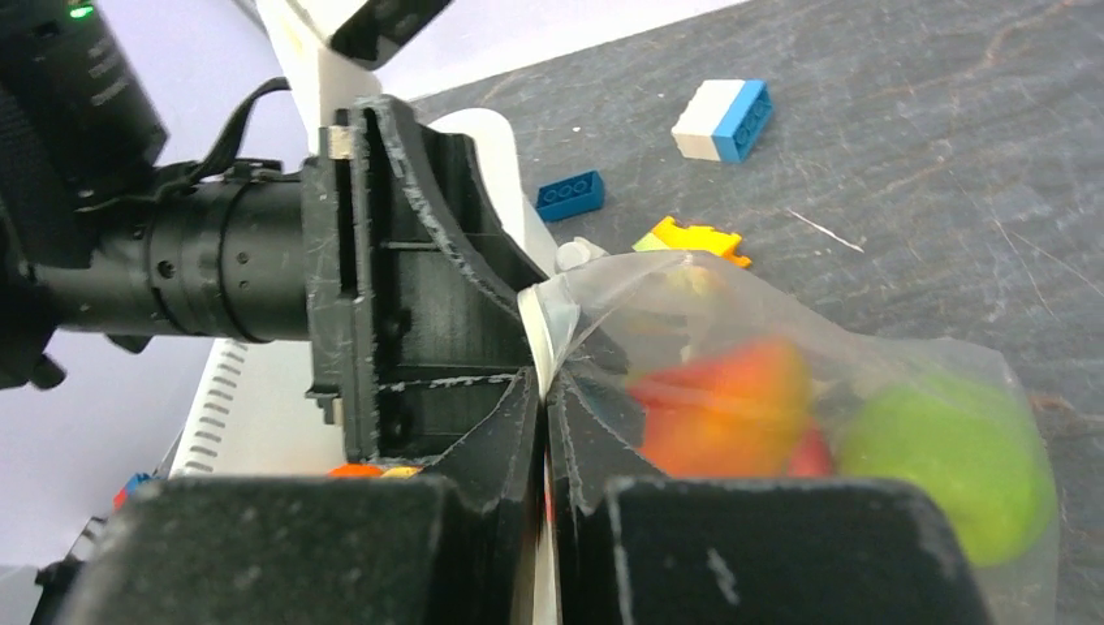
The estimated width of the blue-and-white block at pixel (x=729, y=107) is 7.4 centimeters.
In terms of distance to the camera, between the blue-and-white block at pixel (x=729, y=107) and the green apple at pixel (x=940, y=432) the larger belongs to the blue-and-white block.
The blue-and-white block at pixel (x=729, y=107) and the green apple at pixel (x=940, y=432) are 31.2 centimeters apart.
